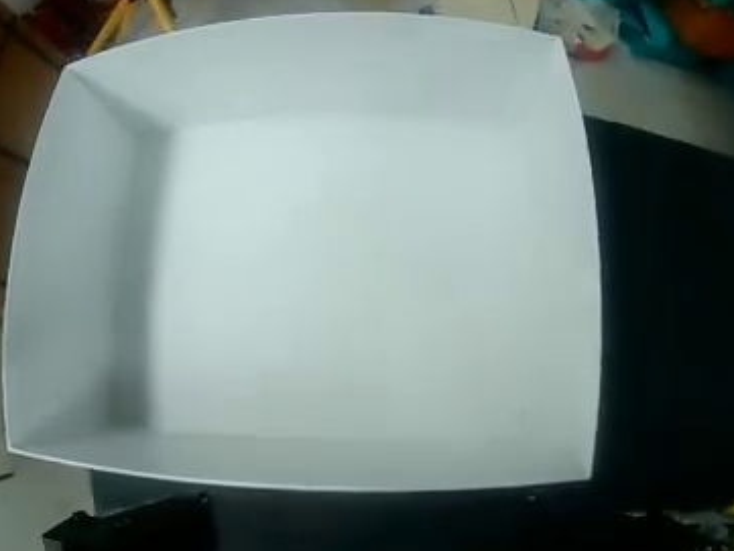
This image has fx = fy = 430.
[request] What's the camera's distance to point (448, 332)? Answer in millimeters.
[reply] 352
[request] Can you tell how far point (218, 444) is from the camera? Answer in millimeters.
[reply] 293
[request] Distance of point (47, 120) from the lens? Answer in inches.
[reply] 9
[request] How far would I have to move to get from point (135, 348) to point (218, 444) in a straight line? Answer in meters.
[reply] 0.13
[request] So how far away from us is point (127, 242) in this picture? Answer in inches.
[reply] 14
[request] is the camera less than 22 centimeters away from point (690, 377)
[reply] no
